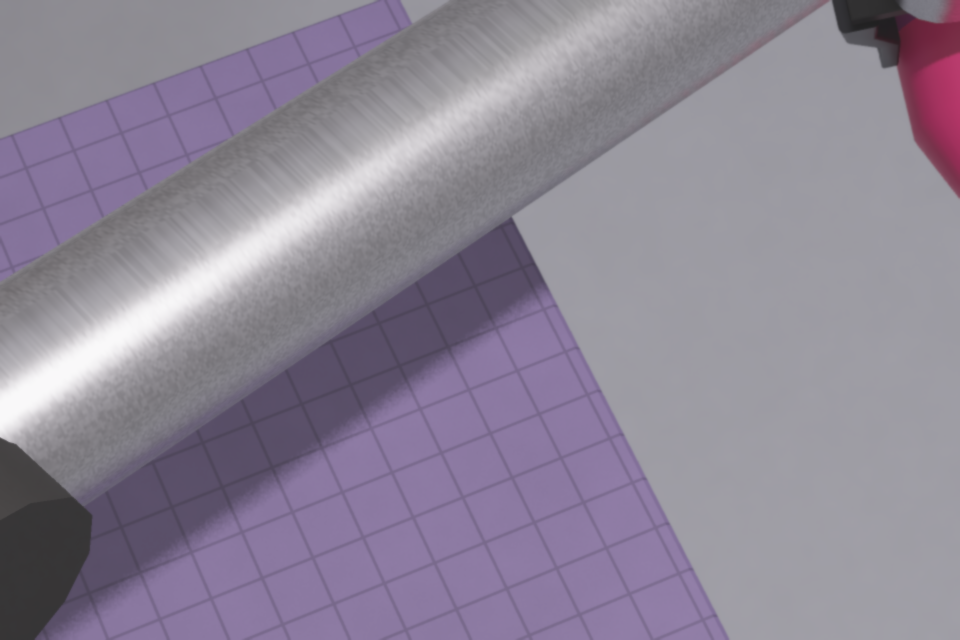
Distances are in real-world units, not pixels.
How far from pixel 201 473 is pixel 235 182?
0.42 metres

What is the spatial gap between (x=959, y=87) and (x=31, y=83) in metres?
1.25

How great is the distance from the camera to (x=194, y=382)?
0.69 metres

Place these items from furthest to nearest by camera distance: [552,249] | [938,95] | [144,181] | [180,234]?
[552,249] → [144,181] → [938,95] → [180,234]

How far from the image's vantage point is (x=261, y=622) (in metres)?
1.08

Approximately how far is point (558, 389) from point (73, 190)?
0.21 meters

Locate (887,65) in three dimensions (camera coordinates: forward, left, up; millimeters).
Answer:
(1078, -146, 91)

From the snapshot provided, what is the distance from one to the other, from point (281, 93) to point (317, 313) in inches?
19.46

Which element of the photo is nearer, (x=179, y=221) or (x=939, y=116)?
(x=179, y=221)

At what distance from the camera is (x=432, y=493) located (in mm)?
1106

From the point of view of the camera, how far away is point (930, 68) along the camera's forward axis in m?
1.06

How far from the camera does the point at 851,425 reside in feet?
6.75

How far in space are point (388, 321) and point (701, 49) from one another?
1.304ft

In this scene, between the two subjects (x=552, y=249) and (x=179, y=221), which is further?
(x=552, y=249)

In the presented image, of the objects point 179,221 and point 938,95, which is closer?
point 179,221

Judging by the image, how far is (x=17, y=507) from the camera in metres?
0.64

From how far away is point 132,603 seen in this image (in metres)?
1.08

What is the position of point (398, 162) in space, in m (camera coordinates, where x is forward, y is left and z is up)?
(0.710, 0.019, 0.037)

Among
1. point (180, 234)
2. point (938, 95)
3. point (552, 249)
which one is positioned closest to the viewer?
point (180, 234)

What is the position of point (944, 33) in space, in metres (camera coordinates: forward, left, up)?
(1.058, -0.164, 0.101)

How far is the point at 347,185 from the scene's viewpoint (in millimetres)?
704

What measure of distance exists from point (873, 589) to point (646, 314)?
0.25 meters

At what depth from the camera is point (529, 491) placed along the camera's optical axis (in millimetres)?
1106
